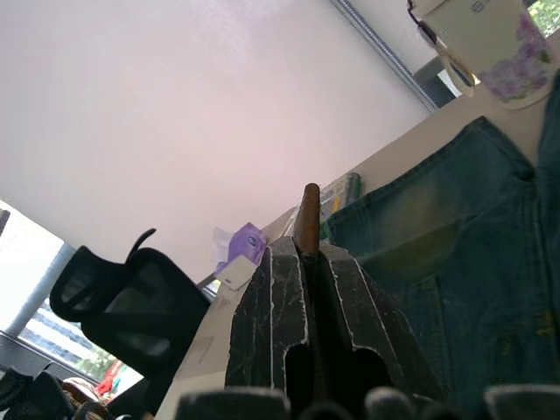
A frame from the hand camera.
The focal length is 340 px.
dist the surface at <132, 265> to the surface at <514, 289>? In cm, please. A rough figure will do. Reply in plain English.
The straight-line distance between the surface at <132, 265> and the surface at <514, 289> is 97 centimetres.
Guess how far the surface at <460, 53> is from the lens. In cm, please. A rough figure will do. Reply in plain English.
The surface at <460, 53> is at a depth of 38 centimetres.
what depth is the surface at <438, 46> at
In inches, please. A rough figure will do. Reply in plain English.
The distance from the camera to the surface at <438, 46> is 15 inches.
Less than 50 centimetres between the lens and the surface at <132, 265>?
nope
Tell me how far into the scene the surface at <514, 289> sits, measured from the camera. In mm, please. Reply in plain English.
The surface at <514, 289> has a depth from the camera of 249 millimetres.
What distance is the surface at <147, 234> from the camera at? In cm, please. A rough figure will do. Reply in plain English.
The distance between the lens and the surface at <147, 234> is 103 centimetres.
